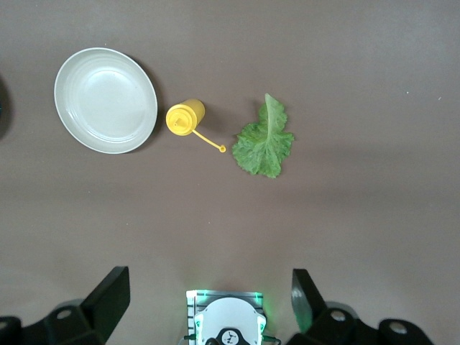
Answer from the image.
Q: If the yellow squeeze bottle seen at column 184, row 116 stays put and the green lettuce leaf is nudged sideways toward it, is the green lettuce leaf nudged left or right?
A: Left.
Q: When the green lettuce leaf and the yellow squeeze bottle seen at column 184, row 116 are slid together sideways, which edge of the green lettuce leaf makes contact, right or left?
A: Left.
